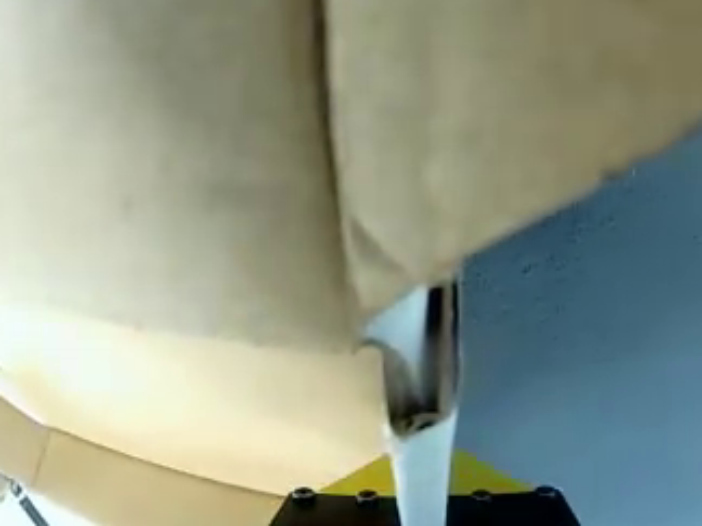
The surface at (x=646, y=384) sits 13cm from the camera.
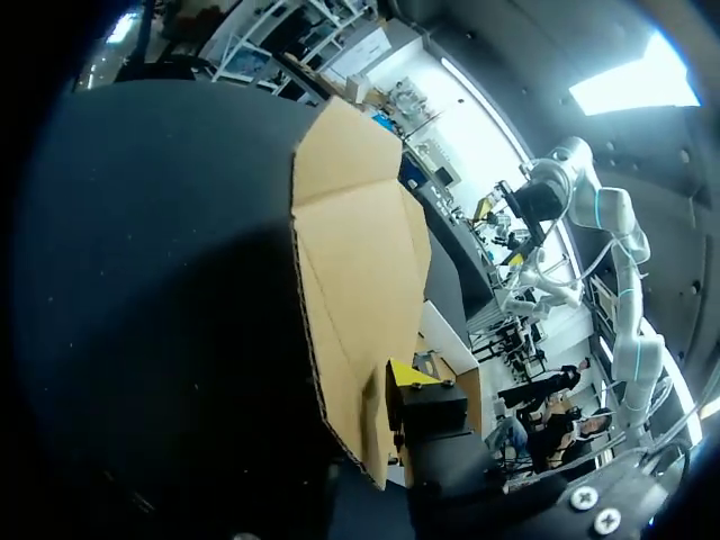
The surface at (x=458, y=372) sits 32cm from the camera.
